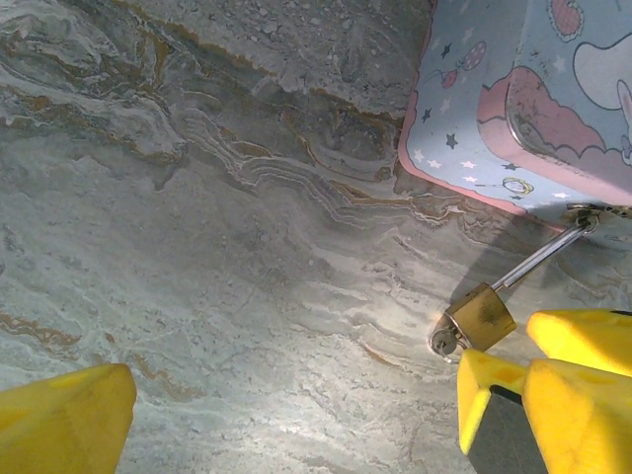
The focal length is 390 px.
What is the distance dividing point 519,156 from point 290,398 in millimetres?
139

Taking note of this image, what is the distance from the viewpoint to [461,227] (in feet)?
0.68

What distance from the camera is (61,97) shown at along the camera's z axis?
0.482 feet

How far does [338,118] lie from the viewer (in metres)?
0.18

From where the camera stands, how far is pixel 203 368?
16.5 centimetres

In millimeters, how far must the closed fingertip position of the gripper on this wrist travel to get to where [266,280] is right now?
86

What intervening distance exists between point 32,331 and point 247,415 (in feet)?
0.30

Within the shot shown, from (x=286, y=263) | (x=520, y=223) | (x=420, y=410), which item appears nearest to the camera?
(x=286, y=263)

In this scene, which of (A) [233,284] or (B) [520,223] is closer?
(A) [233,284]

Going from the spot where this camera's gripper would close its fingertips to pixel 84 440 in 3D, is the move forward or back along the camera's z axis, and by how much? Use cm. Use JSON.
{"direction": "back", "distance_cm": 1.7}

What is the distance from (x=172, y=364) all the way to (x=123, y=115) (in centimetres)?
10.4

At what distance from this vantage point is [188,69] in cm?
16.2

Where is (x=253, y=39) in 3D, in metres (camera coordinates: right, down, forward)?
(-0.030, -0.088, 0.171)

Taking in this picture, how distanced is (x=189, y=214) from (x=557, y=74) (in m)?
0.15

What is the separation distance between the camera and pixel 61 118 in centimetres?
14.7

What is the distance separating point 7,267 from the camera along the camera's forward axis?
14.2 cm

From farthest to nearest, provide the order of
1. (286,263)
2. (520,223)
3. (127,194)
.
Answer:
(520,223)
(286,263)
(127,194)

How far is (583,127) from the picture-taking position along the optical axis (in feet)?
0.44

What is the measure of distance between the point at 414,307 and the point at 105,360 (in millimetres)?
142

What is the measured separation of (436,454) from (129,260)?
0.18 metres

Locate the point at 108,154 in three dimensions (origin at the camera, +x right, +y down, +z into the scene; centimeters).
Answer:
(-8.4, -3.3, 15.2)

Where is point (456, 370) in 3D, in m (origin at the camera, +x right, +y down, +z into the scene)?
(0.073, 0.072, 0.208)

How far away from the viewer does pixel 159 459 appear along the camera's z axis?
15.9 centimetres

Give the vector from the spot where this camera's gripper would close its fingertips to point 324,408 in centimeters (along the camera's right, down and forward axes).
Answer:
(0.0, 4.6, 9.1)

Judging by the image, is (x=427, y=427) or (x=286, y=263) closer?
(x=286, y=263)

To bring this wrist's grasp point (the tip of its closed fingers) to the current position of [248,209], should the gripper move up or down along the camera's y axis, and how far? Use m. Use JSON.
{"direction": "up", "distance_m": 0.047}

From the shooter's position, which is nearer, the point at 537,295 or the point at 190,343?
the point at 190,343
